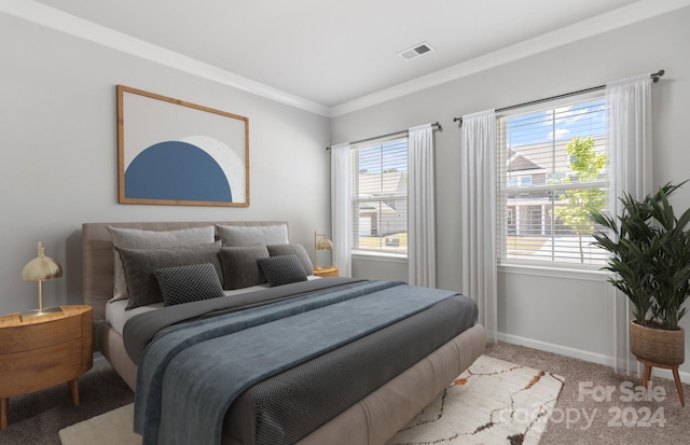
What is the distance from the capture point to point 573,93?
2.95 metres

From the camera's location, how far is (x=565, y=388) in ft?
8.04

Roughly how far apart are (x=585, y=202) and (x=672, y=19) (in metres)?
1.42

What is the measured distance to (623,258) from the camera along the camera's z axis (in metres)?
2.44

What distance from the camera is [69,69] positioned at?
9.04ft

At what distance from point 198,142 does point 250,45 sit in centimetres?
108

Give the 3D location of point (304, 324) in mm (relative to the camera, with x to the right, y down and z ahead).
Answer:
(-220, 557, 1888)

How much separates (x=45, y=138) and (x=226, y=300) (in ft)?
6.29

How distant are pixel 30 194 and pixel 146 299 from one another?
1.19m

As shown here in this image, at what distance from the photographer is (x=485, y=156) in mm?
3406

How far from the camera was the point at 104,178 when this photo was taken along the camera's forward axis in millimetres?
2947

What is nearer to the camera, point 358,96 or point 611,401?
point 611,401

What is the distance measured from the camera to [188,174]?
3461mm

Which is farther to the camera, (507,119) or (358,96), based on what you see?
(358,96)

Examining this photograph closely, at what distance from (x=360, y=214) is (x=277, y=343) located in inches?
128

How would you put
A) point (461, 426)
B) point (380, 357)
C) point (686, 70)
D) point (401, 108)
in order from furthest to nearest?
1. point (401, 108)
2. point (686, 70)
3. point (461, 426)
4. point (380, 357)

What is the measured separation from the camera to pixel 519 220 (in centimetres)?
336

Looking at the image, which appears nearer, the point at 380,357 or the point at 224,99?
the point at 380,357

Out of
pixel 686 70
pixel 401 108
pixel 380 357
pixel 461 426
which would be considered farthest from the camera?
pixel 401 108

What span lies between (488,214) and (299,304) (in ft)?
7.05

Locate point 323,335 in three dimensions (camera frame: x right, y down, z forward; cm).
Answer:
(-10, 56, 171)

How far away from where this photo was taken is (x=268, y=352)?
1.50 metres

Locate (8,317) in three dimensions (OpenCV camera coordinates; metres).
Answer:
(-2.14, 0.60, 2.21)
